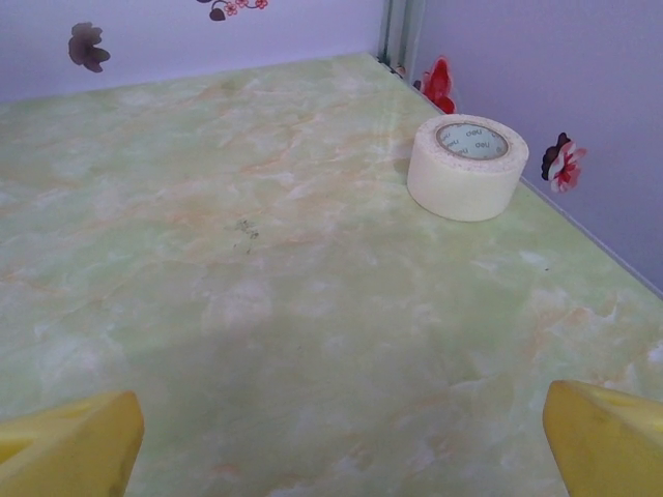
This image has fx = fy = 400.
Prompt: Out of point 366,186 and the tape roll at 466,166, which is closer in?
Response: the tape roll at 466,166

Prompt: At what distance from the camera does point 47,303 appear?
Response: 19.5 cm

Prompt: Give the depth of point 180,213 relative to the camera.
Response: 24.3 cm

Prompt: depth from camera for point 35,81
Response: 36.3 cm

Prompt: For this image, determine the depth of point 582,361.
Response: 18.1 cm

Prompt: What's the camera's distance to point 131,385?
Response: 16.7 cm

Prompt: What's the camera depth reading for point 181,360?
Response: 17.6 cm

